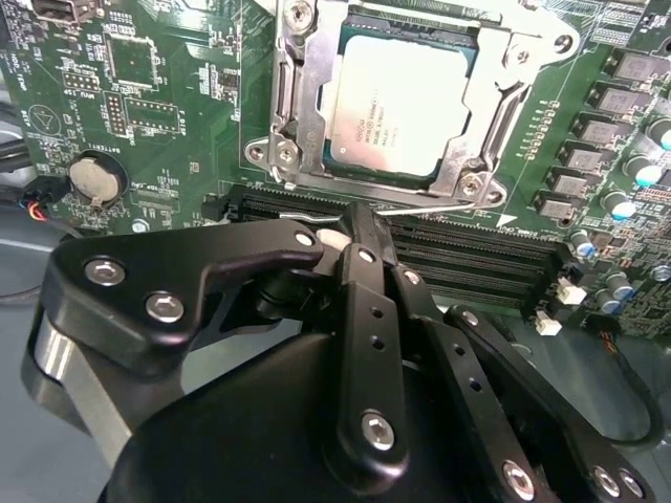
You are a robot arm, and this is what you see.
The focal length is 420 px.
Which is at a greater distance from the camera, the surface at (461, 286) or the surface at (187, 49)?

The surface at (461, 286) is the farther one.

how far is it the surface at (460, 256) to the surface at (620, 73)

Around 8.6 centimetres, point to point.

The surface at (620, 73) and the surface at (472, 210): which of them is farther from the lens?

The surface at (472, 210) is further away.

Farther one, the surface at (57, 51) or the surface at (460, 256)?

The surface at (460, 256) is deeper.

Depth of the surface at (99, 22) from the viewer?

It's roughly 13.9 centimetres from the lens.

